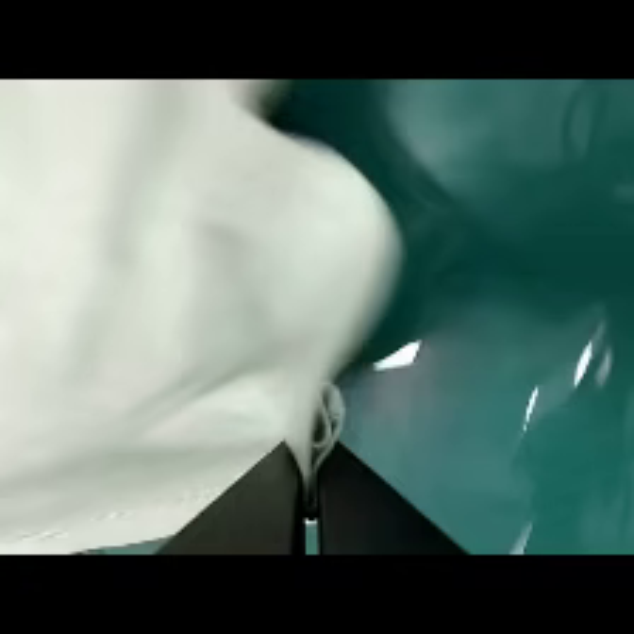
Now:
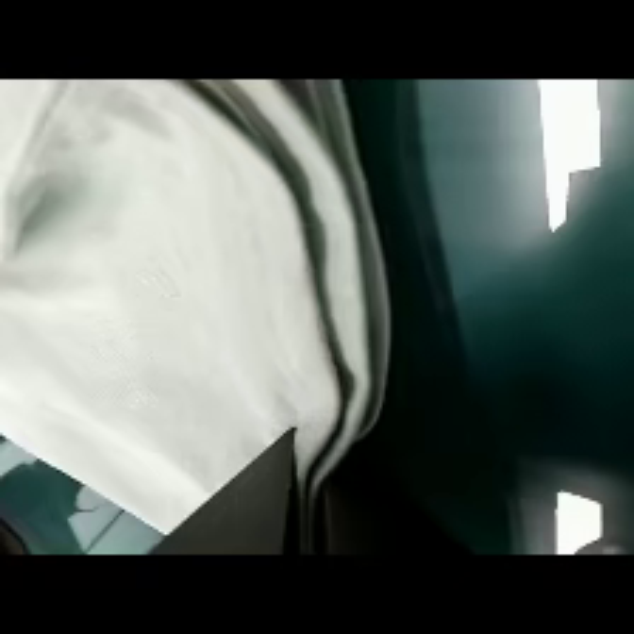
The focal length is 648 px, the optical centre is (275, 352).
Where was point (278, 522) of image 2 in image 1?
on the gripper
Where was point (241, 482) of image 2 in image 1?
on the gripper
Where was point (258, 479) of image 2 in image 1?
on the gripper
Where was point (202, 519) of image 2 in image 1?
on the gripper
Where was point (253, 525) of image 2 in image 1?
on the gripper
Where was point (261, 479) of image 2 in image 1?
on the gripper
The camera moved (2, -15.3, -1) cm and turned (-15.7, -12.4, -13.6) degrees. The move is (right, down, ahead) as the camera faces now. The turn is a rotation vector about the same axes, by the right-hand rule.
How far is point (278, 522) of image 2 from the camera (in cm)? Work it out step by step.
Same point in image 1: it moves with the camera, so can't triangulate
Estimated depth ≈ 11.6 cm
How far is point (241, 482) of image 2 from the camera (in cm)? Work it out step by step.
Same point in image 1: it moves with the camera, so can't triangulate
Estimated depth ≈ 13.2 cm
